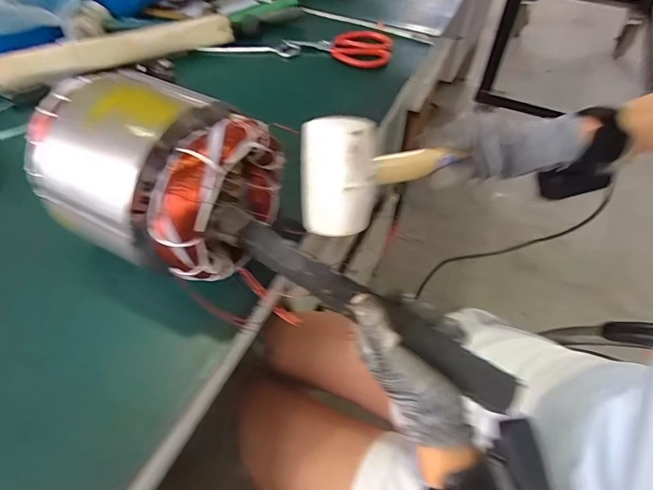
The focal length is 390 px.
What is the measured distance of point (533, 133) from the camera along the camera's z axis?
0.357 metres

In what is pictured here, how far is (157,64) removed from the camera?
0.560 meters

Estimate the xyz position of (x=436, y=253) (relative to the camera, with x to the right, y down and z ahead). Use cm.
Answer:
(34.3, 2.5, 121.7)

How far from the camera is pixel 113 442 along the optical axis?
1.269 feet

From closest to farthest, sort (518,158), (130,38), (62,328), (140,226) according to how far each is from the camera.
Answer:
(140,226)
(518,158)
(62,328)
(130,38)

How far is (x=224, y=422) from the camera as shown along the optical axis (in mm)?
950

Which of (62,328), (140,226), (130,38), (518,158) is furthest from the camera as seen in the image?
(130,38)

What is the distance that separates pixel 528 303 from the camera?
3.848 ft

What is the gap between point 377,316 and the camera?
0.311 metres

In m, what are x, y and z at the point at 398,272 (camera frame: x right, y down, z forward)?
(0.213, 0.080, 1.165)

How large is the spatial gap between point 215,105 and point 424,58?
398 mm

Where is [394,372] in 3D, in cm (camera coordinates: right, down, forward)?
(5.2, 9.6, 30.1)

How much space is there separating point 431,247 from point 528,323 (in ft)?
1.163

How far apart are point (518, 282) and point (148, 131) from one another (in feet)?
3.832

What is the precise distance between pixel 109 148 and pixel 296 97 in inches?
13.39

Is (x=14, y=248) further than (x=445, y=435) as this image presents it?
Yes

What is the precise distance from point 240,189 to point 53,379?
0.258 metres

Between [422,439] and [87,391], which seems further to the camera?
[87,391]

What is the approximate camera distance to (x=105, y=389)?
0.402 m

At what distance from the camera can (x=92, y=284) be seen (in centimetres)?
42.0

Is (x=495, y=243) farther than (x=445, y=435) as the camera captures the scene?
Yes

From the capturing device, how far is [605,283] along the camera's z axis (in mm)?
1158

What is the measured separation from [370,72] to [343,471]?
0.528 meters
